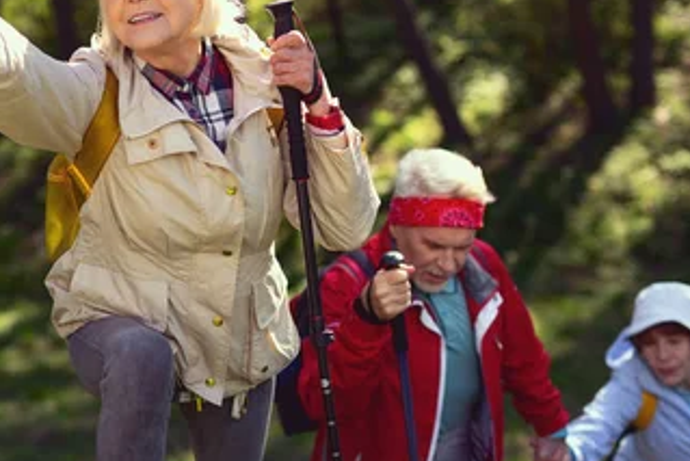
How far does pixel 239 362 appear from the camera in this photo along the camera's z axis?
14.8ft

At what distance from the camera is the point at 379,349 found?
16.6 ft

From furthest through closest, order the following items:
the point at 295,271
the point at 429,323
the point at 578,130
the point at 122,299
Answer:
the point at 578,130 > the point at 295,271 > the point at 429,323 > the point at 122,299

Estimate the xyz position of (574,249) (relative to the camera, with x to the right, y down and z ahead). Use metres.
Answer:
(2.25, 0.19, 15.80)

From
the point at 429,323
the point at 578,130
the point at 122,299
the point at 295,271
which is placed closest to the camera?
the point at 122,299

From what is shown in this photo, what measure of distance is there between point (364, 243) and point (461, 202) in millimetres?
374

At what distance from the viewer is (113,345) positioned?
4162mm

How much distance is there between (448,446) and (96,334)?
69.4 inches

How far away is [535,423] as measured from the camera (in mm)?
5779

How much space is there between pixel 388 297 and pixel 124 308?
0.87 metres

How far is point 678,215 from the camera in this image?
52.9 feet

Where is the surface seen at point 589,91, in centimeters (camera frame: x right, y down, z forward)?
(270, -154, 1775)

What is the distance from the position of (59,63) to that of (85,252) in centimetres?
58

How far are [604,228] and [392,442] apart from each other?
36.0 ft

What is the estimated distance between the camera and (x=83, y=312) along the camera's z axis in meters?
4.36

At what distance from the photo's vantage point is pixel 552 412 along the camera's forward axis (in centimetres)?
576

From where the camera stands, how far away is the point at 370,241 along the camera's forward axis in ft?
18.1

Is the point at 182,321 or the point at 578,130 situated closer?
the point at 182,321

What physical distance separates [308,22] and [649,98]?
23.2 ft

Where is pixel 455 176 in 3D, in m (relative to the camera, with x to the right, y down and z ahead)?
(0.37, -0.18, 5.31)

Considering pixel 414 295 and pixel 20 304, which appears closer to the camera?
pixel 414 295

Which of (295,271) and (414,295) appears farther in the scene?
(295,271)

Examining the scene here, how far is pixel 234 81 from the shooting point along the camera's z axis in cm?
453
